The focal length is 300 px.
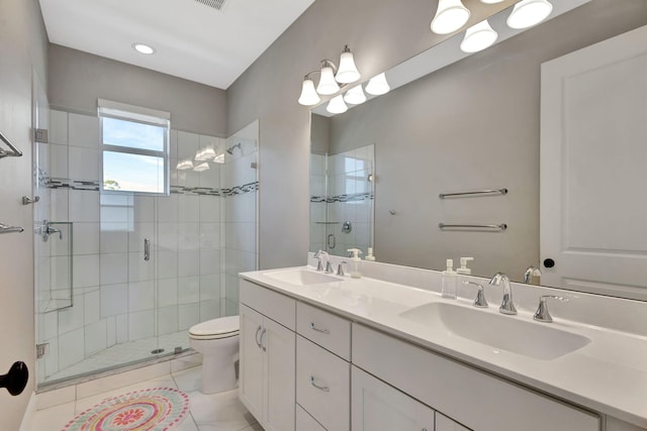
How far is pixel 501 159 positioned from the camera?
1.13 meters

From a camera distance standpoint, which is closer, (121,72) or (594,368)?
(594,368)

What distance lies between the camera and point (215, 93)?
10.7 ft

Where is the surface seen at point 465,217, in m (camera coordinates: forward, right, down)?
(1.24, 0.58, 0.01)

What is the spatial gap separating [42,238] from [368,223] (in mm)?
2296

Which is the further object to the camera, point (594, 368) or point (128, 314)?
point (128, 314)

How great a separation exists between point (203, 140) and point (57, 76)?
1199mm

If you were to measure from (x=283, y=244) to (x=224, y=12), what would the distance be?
1.69m

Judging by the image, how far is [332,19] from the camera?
6.22ft

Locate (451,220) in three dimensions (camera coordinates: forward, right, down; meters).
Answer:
(1.28, 0.54, 0.02)

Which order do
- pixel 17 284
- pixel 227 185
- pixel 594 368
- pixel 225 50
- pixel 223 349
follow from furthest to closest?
pixel 227 185 > pixel 225 50 > pixel 223 349 > pixel 17 284 > pixel 594 368

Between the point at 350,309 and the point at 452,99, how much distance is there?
3.20 feet

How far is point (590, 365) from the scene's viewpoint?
648 mm

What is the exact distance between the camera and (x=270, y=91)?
2500mm

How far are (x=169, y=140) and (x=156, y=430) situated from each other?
2383mm

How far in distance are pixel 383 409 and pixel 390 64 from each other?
151 centimetres

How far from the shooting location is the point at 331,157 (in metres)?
1.96

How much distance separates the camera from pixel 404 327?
33.8 inches

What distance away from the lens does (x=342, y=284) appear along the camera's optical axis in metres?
1.53

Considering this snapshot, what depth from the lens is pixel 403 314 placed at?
3.37 feet

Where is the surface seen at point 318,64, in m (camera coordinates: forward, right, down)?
(2.01, -0.03, -1.01)

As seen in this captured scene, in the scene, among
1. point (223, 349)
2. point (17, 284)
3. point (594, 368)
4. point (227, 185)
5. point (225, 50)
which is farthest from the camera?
point (227, 185)

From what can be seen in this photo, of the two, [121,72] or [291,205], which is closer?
[291,205]
